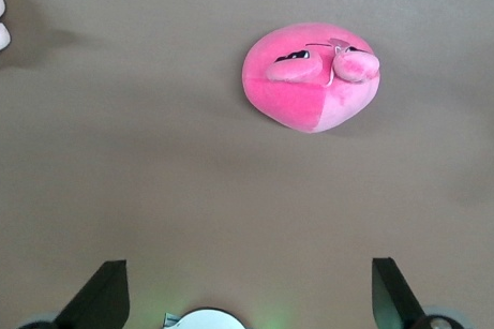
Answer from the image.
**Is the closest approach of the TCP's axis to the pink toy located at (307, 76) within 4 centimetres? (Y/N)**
N.

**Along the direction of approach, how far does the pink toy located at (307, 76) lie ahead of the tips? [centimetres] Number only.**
32.7

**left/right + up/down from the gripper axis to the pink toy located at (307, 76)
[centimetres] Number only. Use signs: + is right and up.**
4.7, 6.6

